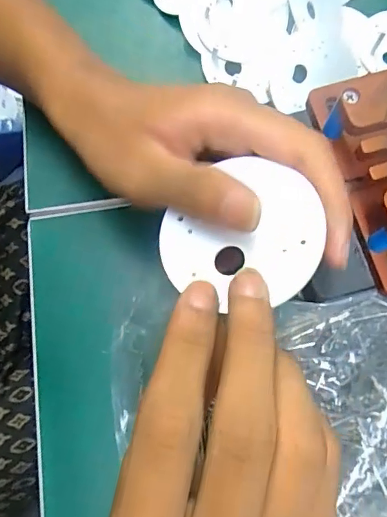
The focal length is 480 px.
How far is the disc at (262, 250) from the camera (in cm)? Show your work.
Opposite edges: (158, 234), (326, 234)
Real size ≈ 6.3 cm
Apparent size = 326 − 158 = 168 px
Distance from the camera = focal length × real size ÷ apparent size = 480 × 6.3 ÷ 168 = 18.0 cm
